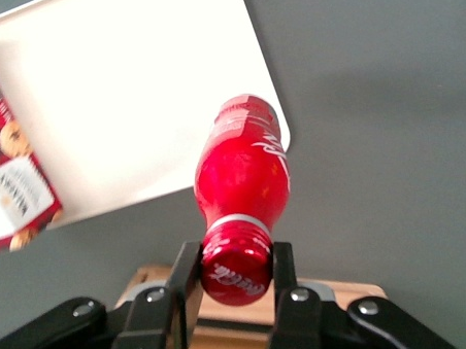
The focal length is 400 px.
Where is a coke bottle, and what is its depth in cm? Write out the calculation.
Position in the image: (242, 173)
Opposite edges: (198, 204), (289, 196)
Size in pixels = √((289 − 198)² + (204 − 196)²) = 91 px
Physical size ≈ 4.2 cm
Distance from the camera = focal length × physical size ÷ size in pixels = 400 × 4.2 ÷ 91 = 18.5 cm
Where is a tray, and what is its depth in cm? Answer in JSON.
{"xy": [118, 76], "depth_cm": 43.8}
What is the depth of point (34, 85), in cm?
44.5
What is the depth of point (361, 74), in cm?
42.8
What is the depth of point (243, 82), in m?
0.43
